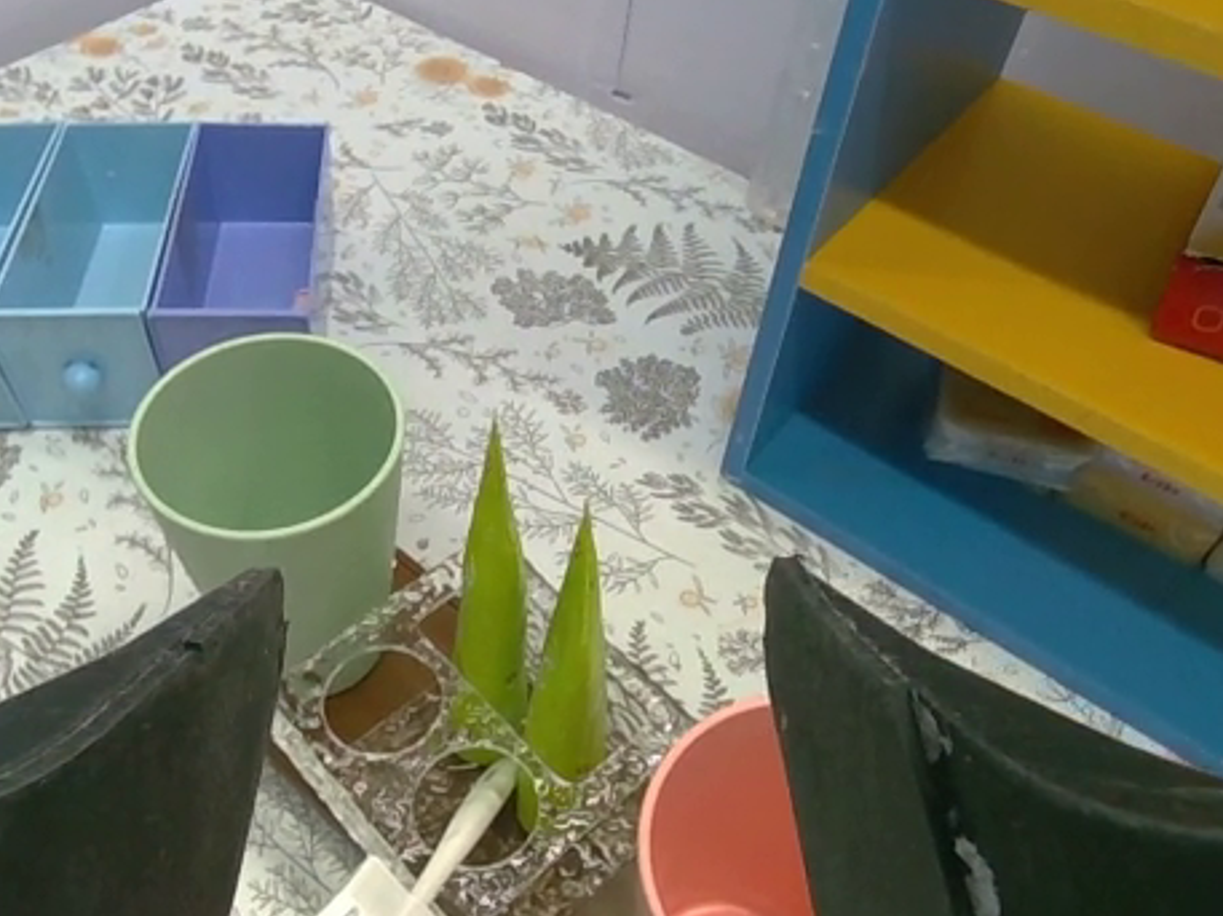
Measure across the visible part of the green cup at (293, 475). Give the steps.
True size ≈ 8.6 cm
Edges: (177, 557), (398, 402)
Apparent size = √((398 - 177)² + (557 - 402)²) = 270 px
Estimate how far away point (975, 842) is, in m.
0.079
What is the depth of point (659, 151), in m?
0.721
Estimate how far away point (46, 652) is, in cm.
45.3
